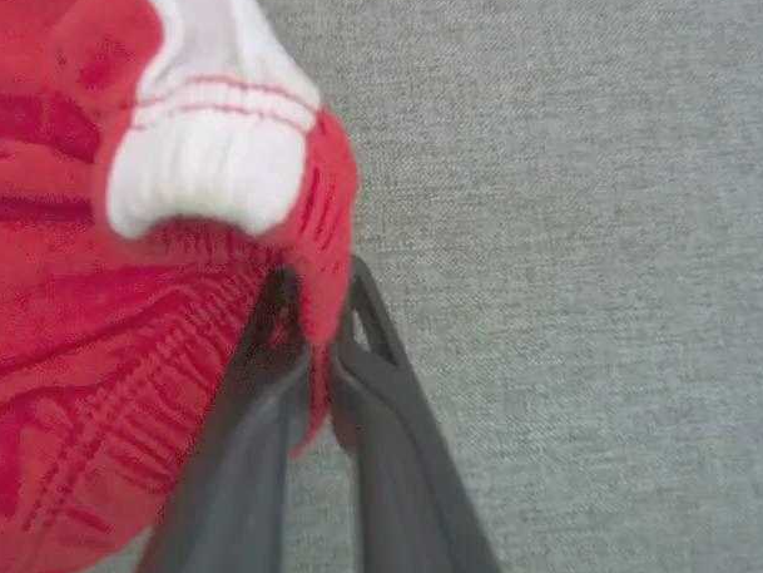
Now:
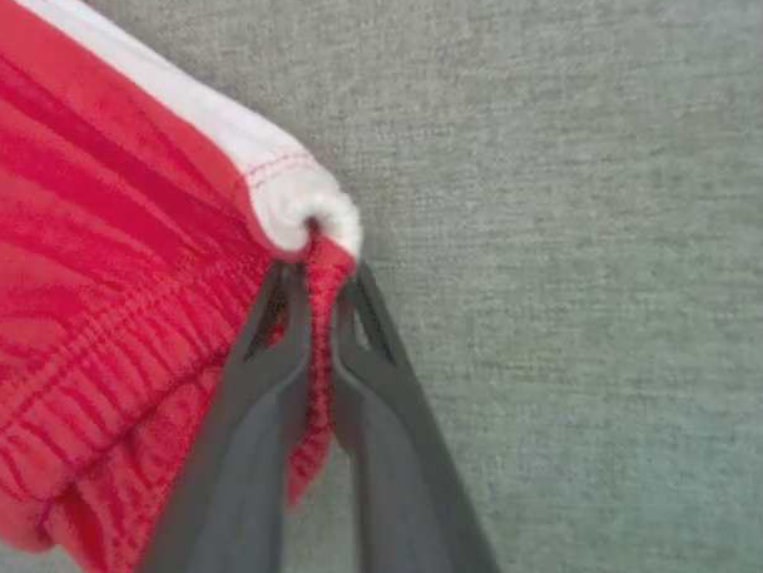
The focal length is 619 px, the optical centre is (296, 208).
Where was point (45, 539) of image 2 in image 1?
out of view
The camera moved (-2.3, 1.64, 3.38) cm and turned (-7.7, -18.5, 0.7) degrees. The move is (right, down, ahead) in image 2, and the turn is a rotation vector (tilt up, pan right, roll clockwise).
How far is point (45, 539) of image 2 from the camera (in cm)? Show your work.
Same point in image 1: out of view, so can't triangulate
Depth ≈ 12.7 cm
